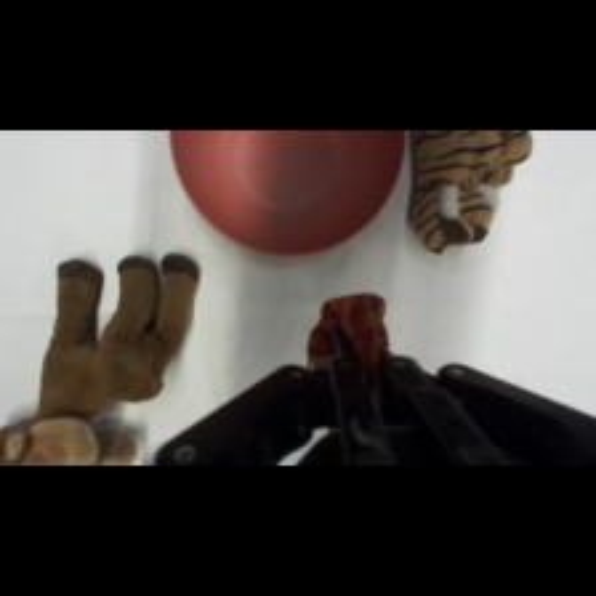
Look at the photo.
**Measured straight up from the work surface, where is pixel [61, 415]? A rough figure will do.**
5 cm

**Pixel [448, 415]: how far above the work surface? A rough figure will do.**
24 cm

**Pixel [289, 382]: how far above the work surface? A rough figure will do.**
21 cm

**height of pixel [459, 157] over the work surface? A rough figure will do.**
6 cm

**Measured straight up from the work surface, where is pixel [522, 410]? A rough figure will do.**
23 cm

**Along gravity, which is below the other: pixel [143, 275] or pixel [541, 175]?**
pixel [541, 175]

